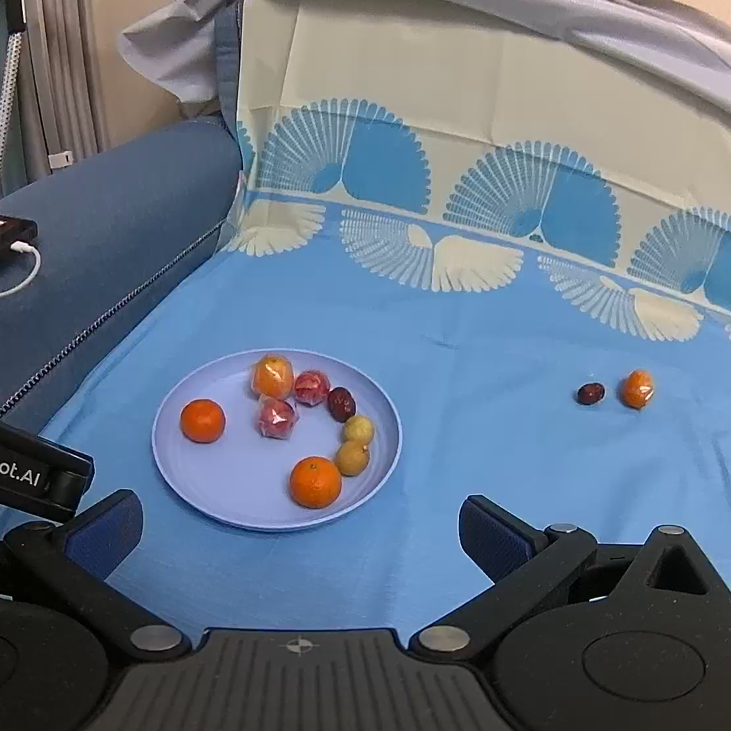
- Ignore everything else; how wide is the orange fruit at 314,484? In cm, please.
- About 3.7 cm.
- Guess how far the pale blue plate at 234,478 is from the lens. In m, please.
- I'd say 0.374 m.
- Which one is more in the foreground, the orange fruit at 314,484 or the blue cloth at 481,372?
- The orange fruit is closer to the camera.
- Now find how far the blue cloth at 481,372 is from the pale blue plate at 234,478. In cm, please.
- My estimate is 27.2 cm.
